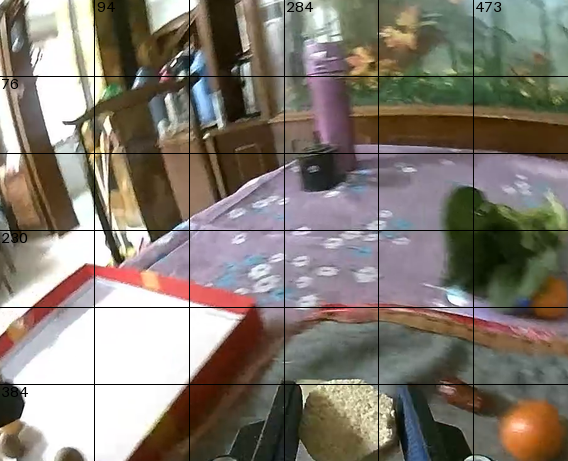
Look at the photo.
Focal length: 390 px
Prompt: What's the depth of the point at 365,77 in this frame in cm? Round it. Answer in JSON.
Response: {"answer_cm": 134}

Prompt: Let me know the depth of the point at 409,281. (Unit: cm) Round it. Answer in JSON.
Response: {"answer_cm": 32}

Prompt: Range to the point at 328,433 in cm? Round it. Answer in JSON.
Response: {"answer_cm": 10}

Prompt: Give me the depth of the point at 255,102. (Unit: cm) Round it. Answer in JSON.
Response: {"answer_cm": 169}

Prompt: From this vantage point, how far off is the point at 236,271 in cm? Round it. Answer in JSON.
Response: {"answer_cm": 41}

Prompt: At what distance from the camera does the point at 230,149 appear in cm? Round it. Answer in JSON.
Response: {"answer_cm": 160}

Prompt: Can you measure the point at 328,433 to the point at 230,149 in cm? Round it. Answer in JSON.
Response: {"answer_cm": 157}

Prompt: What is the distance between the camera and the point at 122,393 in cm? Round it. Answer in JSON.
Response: {"answer_cm": 26}

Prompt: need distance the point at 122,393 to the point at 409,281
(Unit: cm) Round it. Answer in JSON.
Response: {"answer_cm": 26}

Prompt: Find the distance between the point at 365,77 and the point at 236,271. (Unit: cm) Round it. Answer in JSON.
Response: {"answer_cm": 116}

